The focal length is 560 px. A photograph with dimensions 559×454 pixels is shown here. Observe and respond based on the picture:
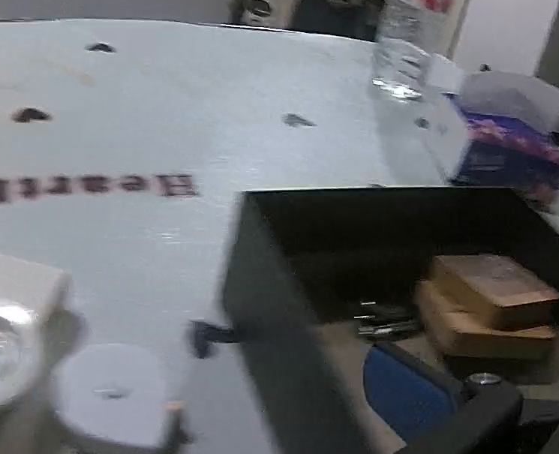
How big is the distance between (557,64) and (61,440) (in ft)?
6.23

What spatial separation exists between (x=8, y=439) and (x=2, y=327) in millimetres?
48

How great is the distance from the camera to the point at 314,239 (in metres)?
0.30

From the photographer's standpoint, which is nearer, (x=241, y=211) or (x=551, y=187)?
(x=241, y=211)

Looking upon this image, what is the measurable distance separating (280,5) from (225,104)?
804 mm

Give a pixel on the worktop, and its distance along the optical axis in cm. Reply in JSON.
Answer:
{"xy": [106, 118], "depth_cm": 42.5}

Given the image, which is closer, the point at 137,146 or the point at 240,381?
the point at 240,381

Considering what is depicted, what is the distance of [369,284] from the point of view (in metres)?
0.33

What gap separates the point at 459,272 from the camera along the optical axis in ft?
1.01

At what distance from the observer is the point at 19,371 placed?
0.626 feet

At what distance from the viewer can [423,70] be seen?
0.61m

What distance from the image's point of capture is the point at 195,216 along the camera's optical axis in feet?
1.16

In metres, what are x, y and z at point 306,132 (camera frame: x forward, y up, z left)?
(0.486, 0.082, -0.025)

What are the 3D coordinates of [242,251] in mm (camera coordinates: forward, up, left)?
(263, -11, 17)

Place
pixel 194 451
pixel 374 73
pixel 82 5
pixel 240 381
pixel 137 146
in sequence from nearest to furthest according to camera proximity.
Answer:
pixel 194 451, pixel 240 381, pixel 137 146, pixel 374 73, pixel 82 5

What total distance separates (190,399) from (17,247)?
0.13 meters

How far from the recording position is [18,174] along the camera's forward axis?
34.1 cm

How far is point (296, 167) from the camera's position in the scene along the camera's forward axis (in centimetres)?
43.3
